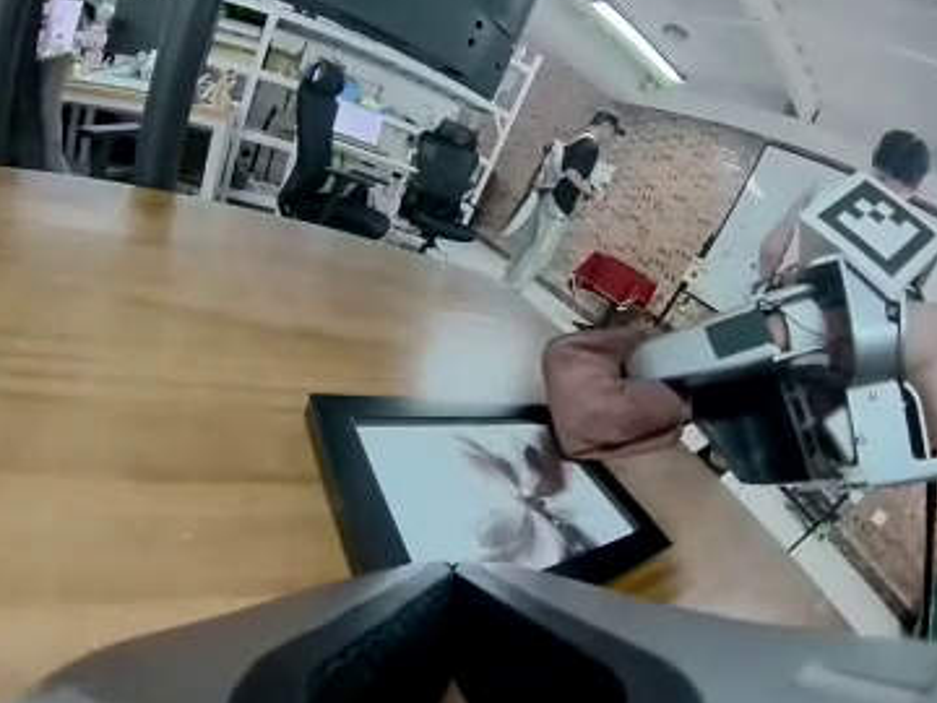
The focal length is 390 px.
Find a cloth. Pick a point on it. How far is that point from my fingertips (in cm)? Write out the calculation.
Where the fingertips would meet: at (461, 543), depth ≈ 11.0 cm
Cloth: at (594, 399), depth ≈ 20.5 cm
Forward = object depth − fingertip depth = 20.5 − 11.0 = 9.5 cm
Right of the fingertips ≈ 8.0 cm
Down from the fingertips ≈ -3.4 cm
Straight-line distance = √(forward² + right² + down²) = √(9.5² + 8.0² + (-3.4)²) = 12.9 cm
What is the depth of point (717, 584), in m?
0.174
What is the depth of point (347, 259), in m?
0.376
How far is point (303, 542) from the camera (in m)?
0.122
